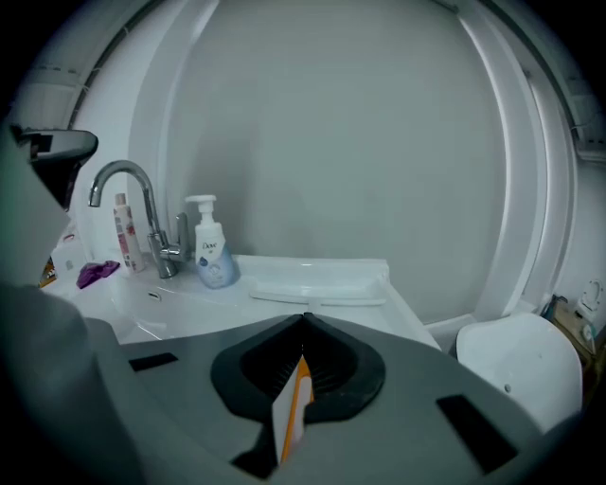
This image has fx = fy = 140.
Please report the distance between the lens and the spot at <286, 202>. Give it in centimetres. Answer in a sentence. Along the camera's viewing axis, the spot at <286, 202> is 37.5cm out.
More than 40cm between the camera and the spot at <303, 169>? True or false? false
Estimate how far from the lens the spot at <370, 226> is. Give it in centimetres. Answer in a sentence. Seen from the camera, the spot at <370, 226> lies at a depth of 37.4cm.
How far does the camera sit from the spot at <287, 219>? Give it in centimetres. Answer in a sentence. In this image, the depth of the spot at <287, 219> is roughly 38.7cm.
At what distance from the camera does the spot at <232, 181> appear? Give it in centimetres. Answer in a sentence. The camera is separated from the spot at <232, 181> by 37.0cm.
